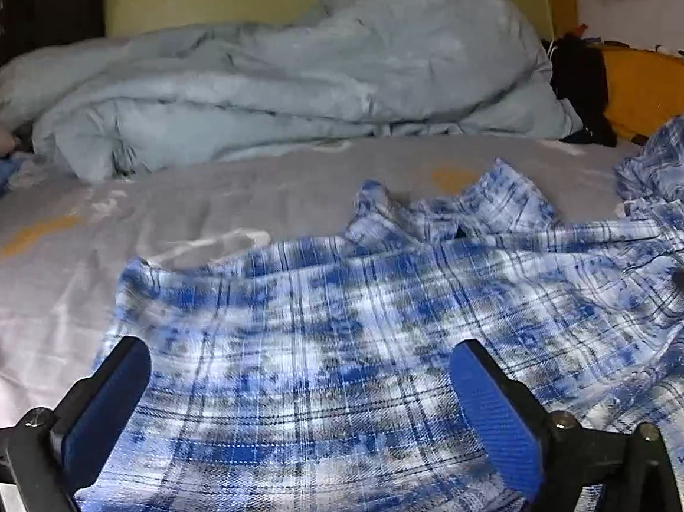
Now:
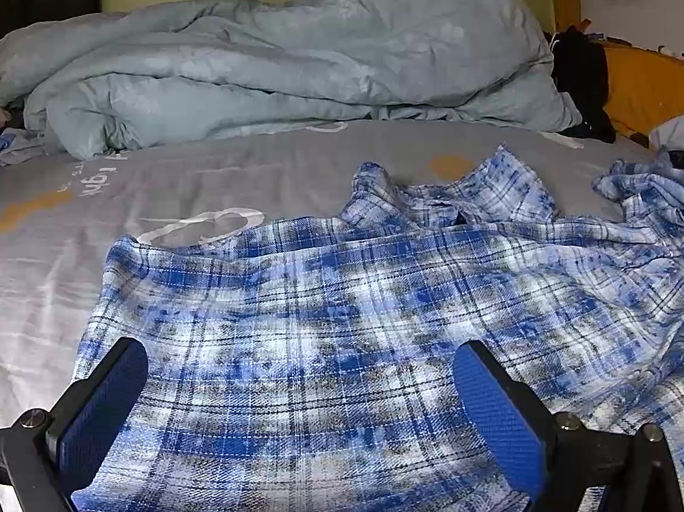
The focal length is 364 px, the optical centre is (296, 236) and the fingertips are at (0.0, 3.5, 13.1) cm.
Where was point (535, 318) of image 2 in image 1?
[534, 327]
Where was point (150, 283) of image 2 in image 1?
[161, 303]
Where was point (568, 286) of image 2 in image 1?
[566, 294]
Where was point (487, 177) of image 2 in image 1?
[487, 189]
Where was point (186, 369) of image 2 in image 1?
[197, 384]
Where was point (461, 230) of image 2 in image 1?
[460, 244]
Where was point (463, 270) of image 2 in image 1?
[462, 282]
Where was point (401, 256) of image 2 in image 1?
[402, 271]
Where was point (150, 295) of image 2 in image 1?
[161, 315]
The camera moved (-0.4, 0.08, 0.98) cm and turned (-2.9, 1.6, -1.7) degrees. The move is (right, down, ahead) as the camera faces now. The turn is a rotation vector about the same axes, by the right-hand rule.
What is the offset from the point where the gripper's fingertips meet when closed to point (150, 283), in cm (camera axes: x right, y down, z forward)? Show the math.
Same point in image 1: (161, 303)
Lens distortion: small
Without the rotation = (161, 303) rotated by (2.9, -1.6, 1.7) degrees = (149, 281)
Disparity in y = 281 - 283 = -2 px, too small to triangulate
Depth ≈ 21.9 cm
Right of the camera ≈ -9.4 cm
Down from the camera ≈ 3.0 cm
Offset = (right, down, depth) - fingertips = (-9.4, 3.0, 21.9) - (0.0, 3.5, 13.1) = (-9.4, -0.5, 8.8) cm
Would closing now pinch that exact spot? no
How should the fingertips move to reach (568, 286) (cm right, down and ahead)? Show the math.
Same point in image 1: (566, 294)
Lens distortion: large, but it has little effect on this depth
Without the rotation = (566, 294) rotated by (2.9, -1.6, 1.7) degrees = (547, 282)
Disparity in x = 547 - 568 = -21 px
Pixels from centre = 547 - 296 = 251 px
Depth = (focal length * move right - pixels from centre * move ahead) / disparity = (364 * (-0.4) - 251 * 0.98) / (-21) = (-145.6 - 245.98) / (-21) = -391.58 / (-21) = 18.6 cm
Right of the camera ≈ 17.6 cm
Down from the camera ≈ 3.3 cm
Offset = (right, down, depth) - fingertips = (17.6, 3.3, 18.6) - (0.0, 3.5, 13.1) = (17.6, -0.2, 5.5) cm
Would closing now pinch that exact spot? no
